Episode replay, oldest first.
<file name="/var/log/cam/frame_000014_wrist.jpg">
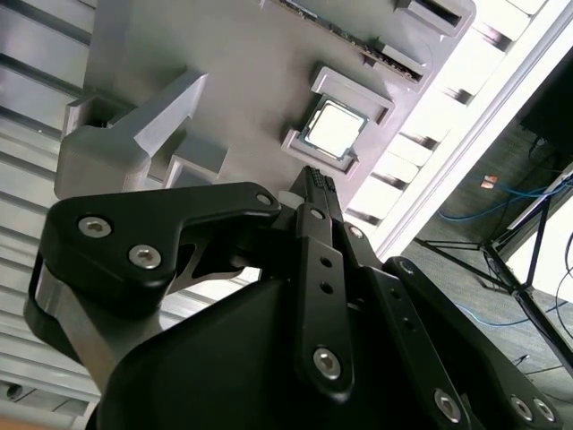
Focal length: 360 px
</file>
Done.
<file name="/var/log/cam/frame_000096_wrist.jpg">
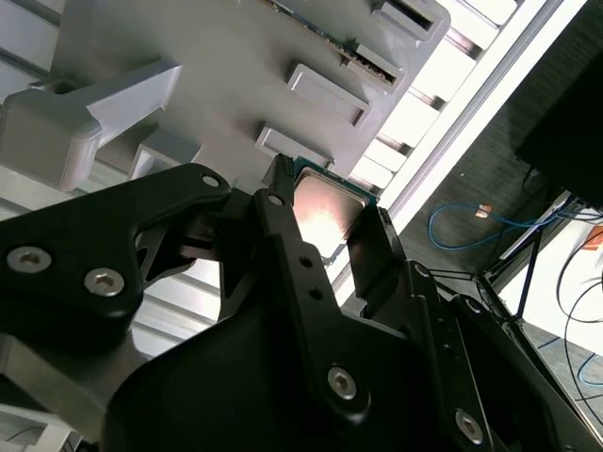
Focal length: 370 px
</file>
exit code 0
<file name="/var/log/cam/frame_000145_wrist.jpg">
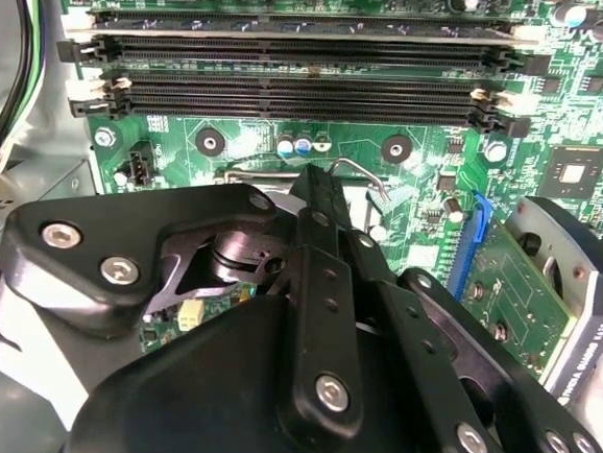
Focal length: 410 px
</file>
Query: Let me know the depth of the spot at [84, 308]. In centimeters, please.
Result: 6.7
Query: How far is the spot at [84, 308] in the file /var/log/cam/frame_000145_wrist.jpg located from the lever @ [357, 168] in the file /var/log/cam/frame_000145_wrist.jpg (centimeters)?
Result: 12.7
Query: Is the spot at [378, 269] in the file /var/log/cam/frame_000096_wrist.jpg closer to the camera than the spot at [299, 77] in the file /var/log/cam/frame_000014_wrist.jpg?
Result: yes
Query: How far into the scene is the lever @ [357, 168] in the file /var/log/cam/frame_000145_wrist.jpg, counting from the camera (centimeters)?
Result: 17.3
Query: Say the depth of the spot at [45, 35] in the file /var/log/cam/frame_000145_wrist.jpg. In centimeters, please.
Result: 14.7
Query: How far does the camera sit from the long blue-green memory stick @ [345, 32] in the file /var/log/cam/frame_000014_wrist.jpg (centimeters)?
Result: 22.0
